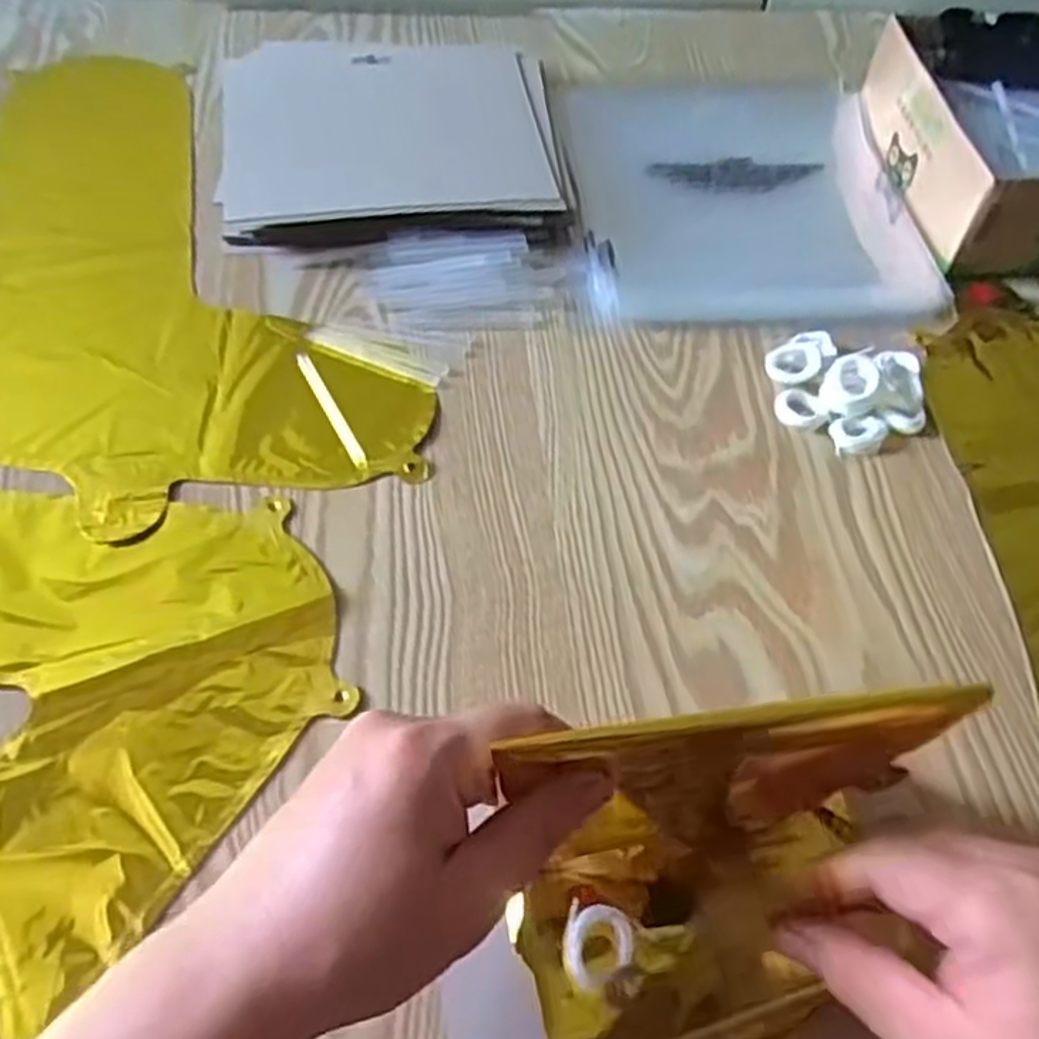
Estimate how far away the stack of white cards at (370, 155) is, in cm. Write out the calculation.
Edge pixels: (223, 142), (555, 144)
Physical size ≈ 20.7 cm
Size in the image = √((555 - 223)² + (144 - 142)²) = 332 px
Focal length ≈ 940 px
Distance from the camera = focal length × physical size / size in the image = 940 × 20.7 / 332 = 58.6 cm
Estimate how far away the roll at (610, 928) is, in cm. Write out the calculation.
Edge pixels: (598, 903), (598, 993)
Physical size ≈ 3.2 cm
Size in the image = 993 - 903 = 90 px
Distance from the camera = focal length × physical size / size in the image = 940 × 3.2 / 90 = 33.4 cm
